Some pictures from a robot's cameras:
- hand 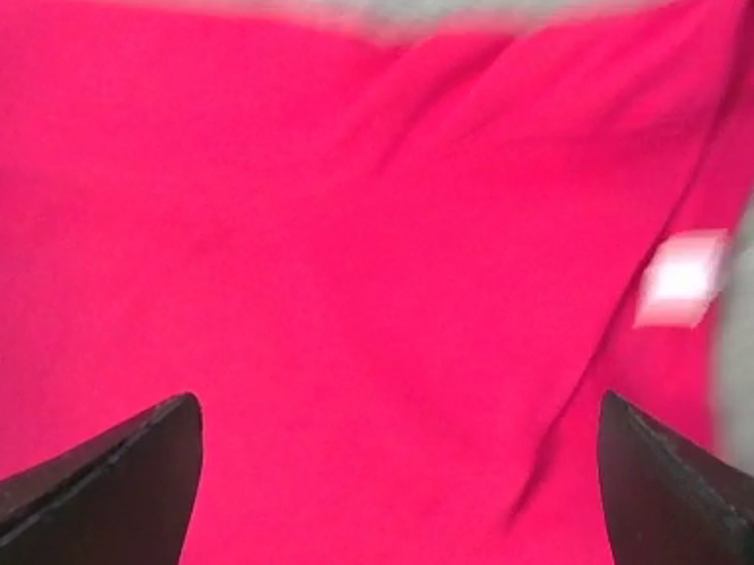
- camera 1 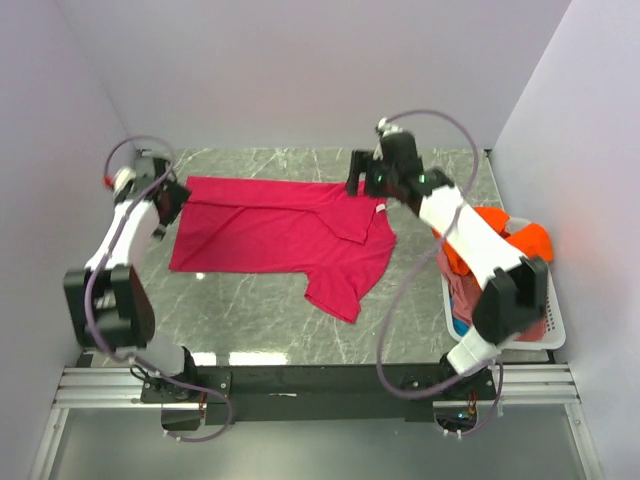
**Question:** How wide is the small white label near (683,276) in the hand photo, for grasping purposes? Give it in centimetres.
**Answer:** approx. 3.3 cm

